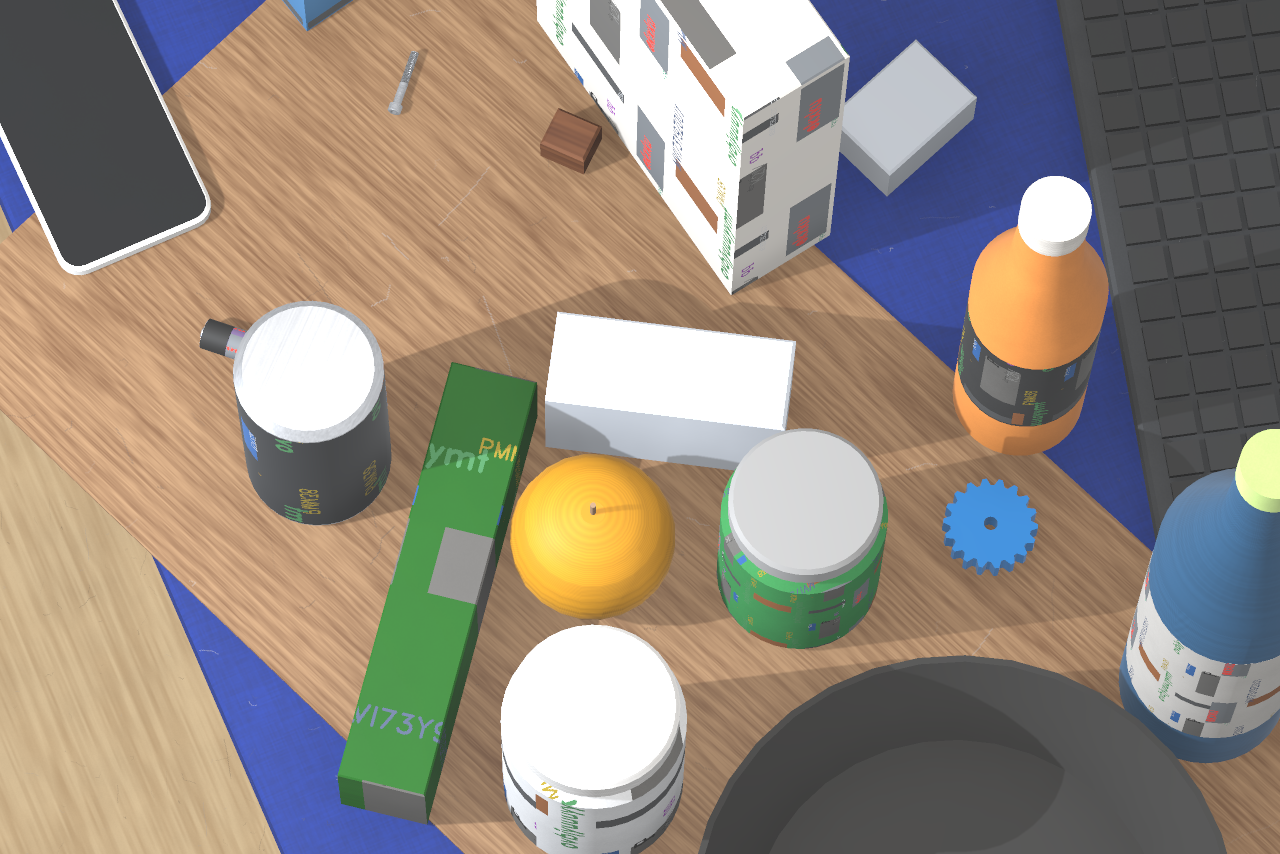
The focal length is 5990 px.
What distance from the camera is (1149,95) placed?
109.30 inches

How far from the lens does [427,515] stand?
2.67 metres

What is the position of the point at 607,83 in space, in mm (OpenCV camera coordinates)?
(-15, -157, 2744)

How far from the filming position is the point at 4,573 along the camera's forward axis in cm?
358.3

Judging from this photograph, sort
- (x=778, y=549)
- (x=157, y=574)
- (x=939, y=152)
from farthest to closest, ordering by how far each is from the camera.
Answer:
(x=157, y=574), (x=939, y=152), (x=778, y=549)

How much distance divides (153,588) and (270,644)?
890 mm

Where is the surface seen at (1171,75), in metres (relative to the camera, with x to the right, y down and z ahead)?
(0.247, -0.163, 2.780)

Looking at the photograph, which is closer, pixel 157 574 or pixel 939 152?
pixel 939 152

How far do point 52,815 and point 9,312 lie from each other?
83.3 centimetres

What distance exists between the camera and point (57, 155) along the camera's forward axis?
2768 millimetres

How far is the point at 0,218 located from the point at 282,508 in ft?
3.27

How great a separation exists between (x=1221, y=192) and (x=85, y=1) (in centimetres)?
53.6

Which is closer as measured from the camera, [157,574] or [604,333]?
[604,333]

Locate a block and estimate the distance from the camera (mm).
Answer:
(571, 141), 2763 mm

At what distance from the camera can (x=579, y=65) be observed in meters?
2.77

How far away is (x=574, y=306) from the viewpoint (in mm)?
2755

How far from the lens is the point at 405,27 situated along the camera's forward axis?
9.187 ft

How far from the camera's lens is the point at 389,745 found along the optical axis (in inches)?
103.76
